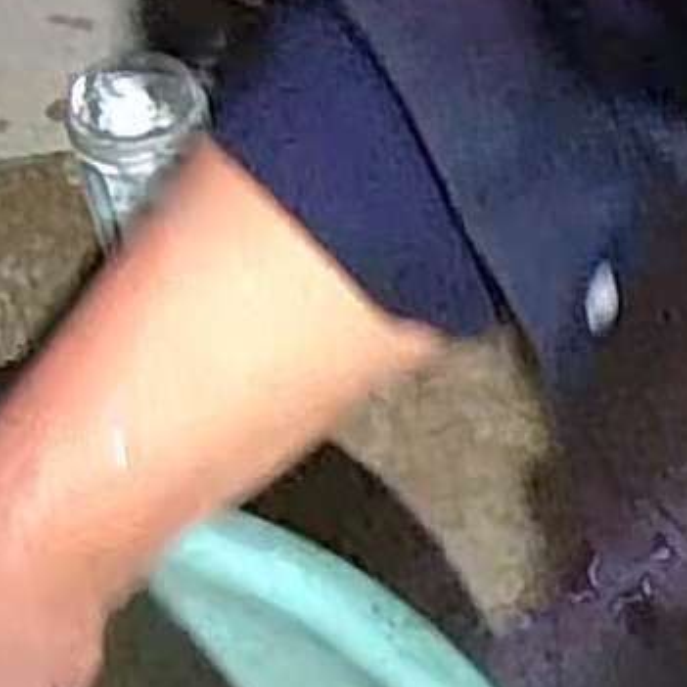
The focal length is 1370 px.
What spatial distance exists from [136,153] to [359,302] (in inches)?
12.98

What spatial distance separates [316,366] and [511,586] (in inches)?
12.86

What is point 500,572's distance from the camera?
2.004ft

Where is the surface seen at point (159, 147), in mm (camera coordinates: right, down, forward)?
(-82, -87, 609)

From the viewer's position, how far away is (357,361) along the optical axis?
0.310 meters

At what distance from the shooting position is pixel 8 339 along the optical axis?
689 mm

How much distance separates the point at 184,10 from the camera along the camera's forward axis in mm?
804

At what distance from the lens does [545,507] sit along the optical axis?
0.620 metres

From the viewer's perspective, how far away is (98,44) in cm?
80.3

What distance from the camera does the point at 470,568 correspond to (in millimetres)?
613

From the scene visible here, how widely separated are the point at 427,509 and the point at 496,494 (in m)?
0.031

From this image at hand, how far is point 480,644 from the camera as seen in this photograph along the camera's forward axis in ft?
1.965

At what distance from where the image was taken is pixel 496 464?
2.047 ft

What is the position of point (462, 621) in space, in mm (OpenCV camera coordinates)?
(52, 120, 610)

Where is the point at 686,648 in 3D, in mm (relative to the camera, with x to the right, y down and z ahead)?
(145, 128, 588)
